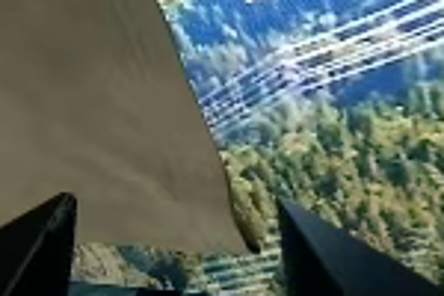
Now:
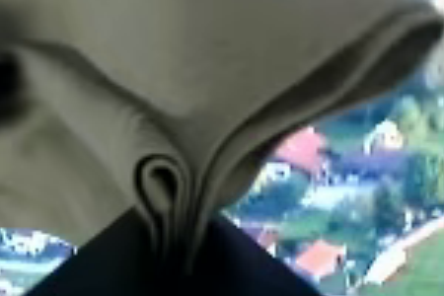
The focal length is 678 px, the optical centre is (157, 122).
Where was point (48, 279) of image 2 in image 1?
on the gripper
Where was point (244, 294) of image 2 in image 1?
on the gripper
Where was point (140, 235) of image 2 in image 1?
on the gripper
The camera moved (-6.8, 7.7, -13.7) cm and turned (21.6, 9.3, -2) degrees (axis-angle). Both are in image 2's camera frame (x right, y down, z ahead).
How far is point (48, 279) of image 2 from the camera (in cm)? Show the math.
In image 1: it moves with the camera, so can't triangulate
Estimated depth ≈ 11.3 cm
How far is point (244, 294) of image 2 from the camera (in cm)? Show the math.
In image 1: it moves with the camera, so can't triangulate
Estimated depth ≈ 10.9 cm
